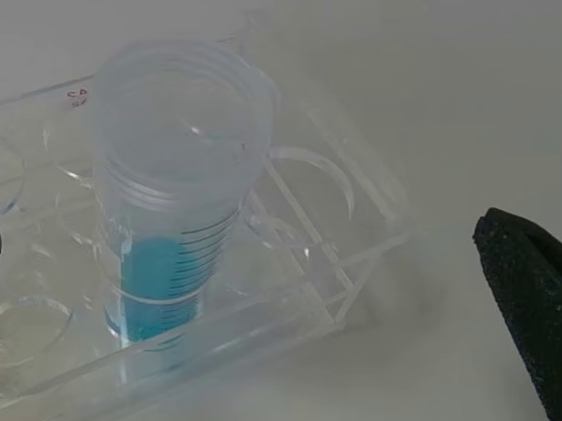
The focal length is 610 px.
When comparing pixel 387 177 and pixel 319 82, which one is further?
pixel 319 82

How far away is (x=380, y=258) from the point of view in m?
0.245

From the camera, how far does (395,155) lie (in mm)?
278

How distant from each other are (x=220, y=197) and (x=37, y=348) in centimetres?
12.1

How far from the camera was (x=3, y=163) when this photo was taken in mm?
235

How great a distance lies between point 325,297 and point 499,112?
0.140 m

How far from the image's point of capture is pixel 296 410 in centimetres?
20.3

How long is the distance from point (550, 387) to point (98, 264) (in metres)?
0.159

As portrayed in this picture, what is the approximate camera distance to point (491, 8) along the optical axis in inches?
13.88

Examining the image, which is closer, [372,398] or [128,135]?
[128,135]

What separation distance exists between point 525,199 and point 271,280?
12.3cm

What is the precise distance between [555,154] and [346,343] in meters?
0.146

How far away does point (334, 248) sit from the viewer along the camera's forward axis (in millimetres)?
241

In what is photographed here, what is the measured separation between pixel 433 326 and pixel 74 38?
0.205 m

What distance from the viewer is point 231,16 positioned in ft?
1.022

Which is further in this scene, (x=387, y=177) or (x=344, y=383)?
(x=387, y=177)

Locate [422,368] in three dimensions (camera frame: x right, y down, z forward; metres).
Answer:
(0.050, 0.056, 0.221)

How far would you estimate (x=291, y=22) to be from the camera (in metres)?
0.317

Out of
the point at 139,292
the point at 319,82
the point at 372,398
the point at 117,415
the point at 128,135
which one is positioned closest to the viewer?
the point at 128,135

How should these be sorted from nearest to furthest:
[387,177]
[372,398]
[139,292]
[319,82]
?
[139,292]
[372,398]
[387,177]
[319,82]

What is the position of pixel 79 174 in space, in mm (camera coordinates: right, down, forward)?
(-82, -15, 239)

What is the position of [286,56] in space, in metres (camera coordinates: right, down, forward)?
(0.002, -0.074, 0.301)

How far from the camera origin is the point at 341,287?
232 millimetres
